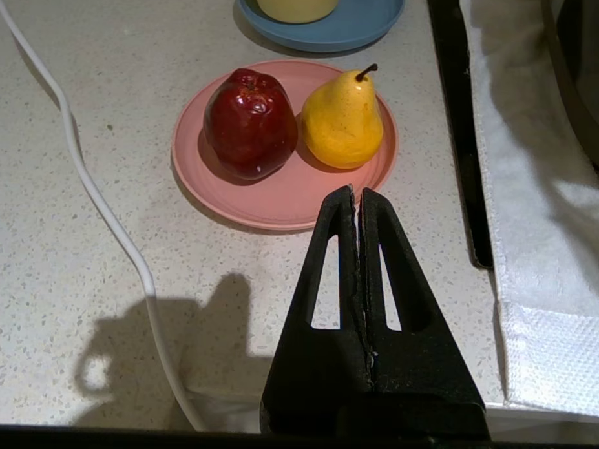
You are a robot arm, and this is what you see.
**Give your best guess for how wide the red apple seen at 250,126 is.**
About 71 mm.

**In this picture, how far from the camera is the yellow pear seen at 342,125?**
About 335 mm.

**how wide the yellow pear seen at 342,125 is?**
About 64 mm.

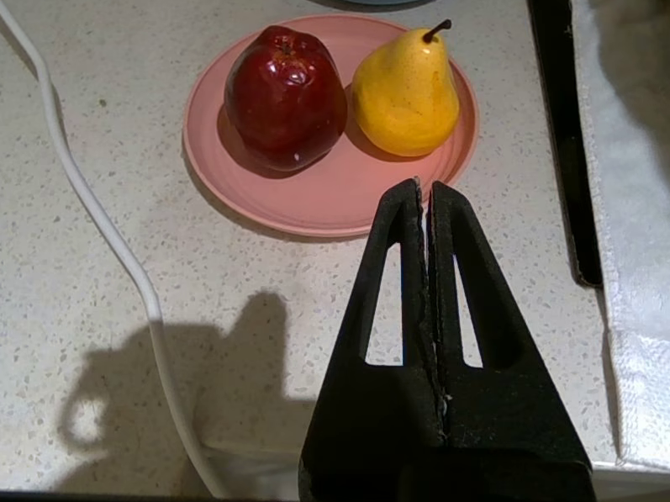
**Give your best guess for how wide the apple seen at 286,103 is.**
About 71 mm.

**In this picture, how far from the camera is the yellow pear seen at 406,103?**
About 337 mm.

